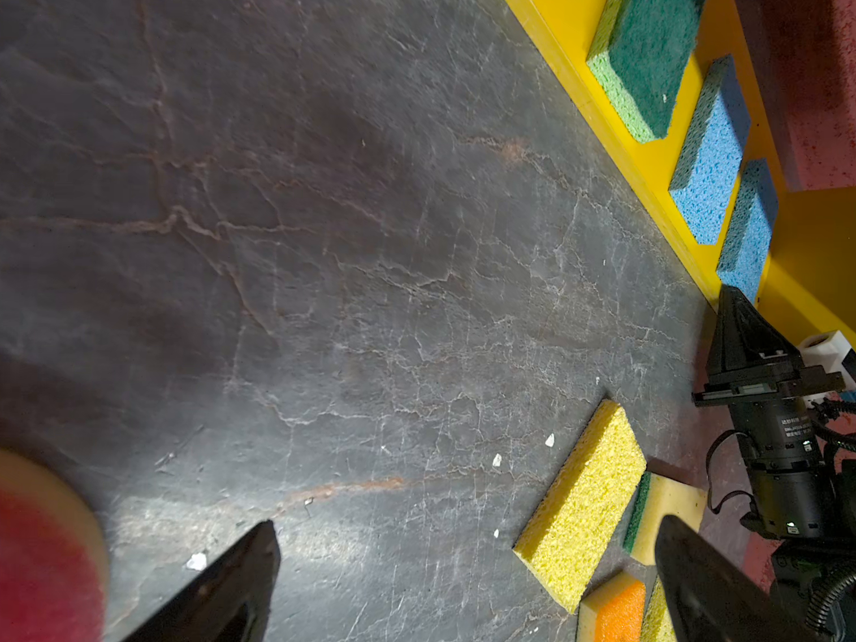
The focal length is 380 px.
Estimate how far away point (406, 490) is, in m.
0.184
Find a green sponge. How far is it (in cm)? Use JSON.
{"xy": [647, 33], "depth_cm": 21.5}
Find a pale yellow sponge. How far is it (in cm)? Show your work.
Pixel: (563, 539)
Edges: (542, 583), (625, 415)
Size in the image = sqrt((625 - 542)^2 + (583 - 415)^2) = 187 px
Real size ≈ 12.0 cm
Distance = focal length * real size / size in the image = 380 * 12.0 / 187 = 24.4 cm
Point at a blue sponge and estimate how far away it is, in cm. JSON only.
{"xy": [710, 158], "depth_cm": 30.0}
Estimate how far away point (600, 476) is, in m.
0.268
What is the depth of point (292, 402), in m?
0.147
